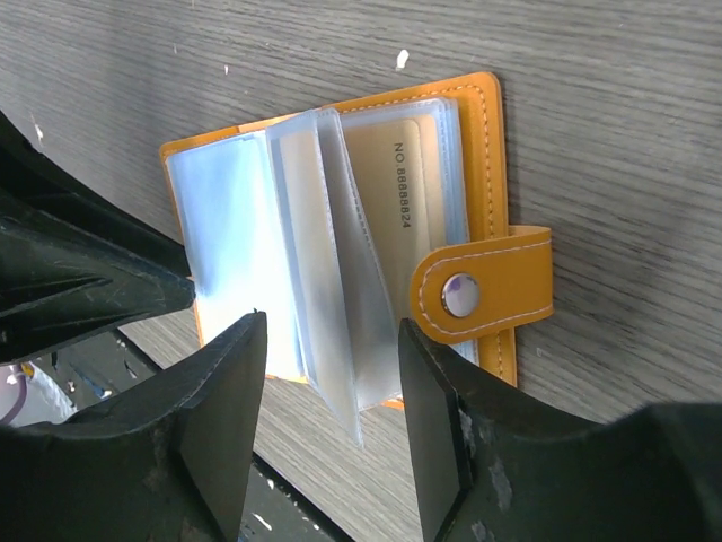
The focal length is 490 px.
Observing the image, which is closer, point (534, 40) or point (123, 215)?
point (534, 40)

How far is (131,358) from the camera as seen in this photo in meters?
0.302

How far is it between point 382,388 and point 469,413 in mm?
91

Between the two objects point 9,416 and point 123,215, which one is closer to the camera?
point 123,215

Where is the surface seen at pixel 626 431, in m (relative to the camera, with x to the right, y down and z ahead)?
(0.020, 0.012, 0.038)

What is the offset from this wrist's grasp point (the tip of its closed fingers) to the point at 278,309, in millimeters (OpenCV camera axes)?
(-22, -2, 42)

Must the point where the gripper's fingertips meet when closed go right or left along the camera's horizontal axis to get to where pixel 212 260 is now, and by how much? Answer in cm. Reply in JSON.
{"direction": "left", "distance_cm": 5.4}

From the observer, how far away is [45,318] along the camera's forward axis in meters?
0.187

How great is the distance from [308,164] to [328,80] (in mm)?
30

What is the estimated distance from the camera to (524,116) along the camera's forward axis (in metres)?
0.128

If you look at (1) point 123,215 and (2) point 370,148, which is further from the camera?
(1) point 123,215

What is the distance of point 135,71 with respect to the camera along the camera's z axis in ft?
0.742

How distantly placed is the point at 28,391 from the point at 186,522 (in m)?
0.467

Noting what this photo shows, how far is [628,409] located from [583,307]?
0.095 ft

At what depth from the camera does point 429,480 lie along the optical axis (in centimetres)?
10.0

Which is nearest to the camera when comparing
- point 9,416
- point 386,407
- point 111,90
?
point 386,407

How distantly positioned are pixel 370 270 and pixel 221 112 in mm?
98

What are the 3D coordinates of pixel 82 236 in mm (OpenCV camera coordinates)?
(-104, -13, 177)

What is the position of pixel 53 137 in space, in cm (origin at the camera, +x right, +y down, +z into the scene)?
(-19.4, -8.4, 29.6)

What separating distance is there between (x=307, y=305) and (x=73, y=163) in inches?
8.14

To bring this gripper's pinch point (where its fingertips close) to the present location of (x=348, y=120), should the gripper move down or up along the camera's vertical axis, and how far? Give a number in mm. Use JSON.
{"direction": "up", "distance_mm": 63}

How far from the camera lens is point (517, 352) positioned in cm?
14.5

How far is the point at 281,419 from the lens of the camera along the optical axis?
0.729ft

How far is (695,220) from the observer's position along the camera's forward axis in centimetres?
11.1

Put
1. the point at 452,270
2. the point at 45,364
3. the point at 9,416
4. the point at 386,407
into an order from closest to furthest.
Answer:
the point at 452,270 → the point at 386,407 → the point at 45,364 → the point at 9,416

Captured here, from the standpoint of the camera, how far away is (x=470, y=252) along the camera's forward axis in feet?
0.350

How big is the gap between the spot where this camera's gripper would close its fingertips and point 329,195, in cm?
4.1
